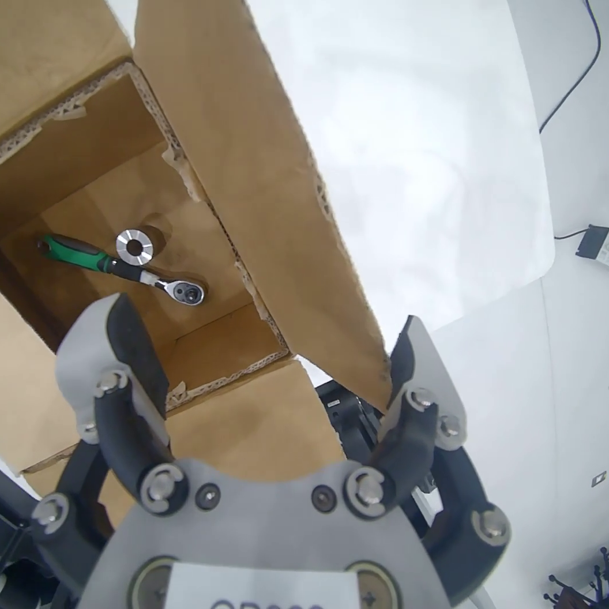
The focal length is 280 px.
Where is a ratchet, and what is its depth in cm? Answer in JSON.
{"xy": [60, 248], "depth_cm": 31.9}
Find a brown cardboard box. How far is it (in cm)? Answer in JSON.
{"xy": [27, 123], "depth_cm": 16.5}
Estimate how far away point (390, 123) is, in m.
0.32
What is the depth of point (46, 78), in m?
0.15
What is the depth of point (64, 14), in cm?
13.5
